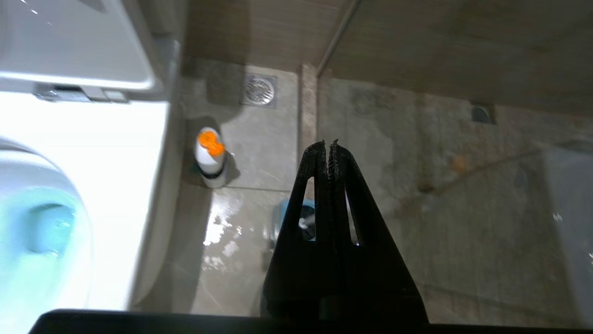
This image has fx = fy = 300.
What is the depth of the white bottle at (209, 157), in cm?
55.2
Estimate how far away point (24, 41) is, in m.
0.276
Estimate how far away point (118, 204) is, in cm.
35.2
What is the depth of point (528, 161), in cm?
101.8
